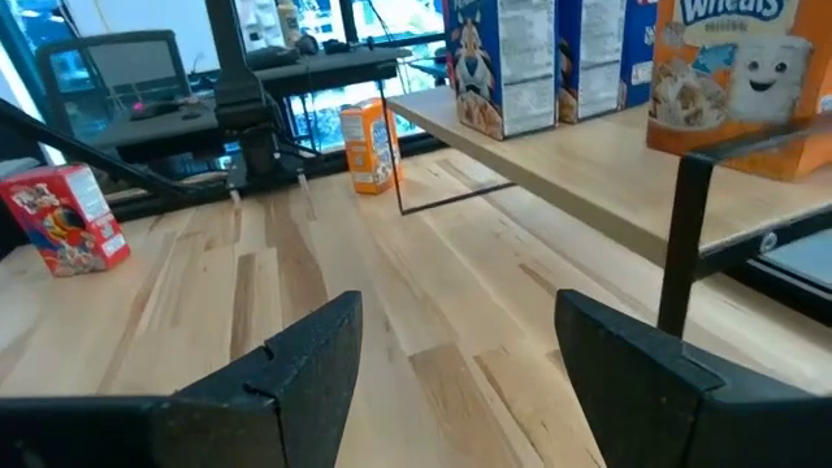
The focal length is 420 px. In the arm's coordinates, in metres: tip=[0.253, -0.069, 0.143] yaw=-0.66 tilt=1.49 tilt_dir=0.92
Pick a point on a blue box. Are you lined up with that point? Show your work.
Blue box: pixel (498, 30)
Going straight down, the gripper lands: below the picture
Error right in the picture ≈ 0.039 m
Error up in the picture ≈ 0.176 m
Picture right, in the arm's axes = (cos(yaw), sin(yaw)) = (cos(-0.66), sin(-0.66)) = (0.790, -0.613)
Picture up, in the arm's axes = (-sin(yaw), cos(yaw)) = (0.613, 0.790)
Move = error right × picture right + error up × picture up = 0.039 × (0.790, -0.613) + 0.176 × (0.613, 0.790) = (0.139, 0.115) m
Target = tip + move = (0.253, -0.069) + (0.139, 0.115) = (0.392, 0.046) m
Length of the move = √(0.139² + 0.115²) = 0.180 m
Lined up (within 0.02 m)? 0.180 ≥ 0.02, so no
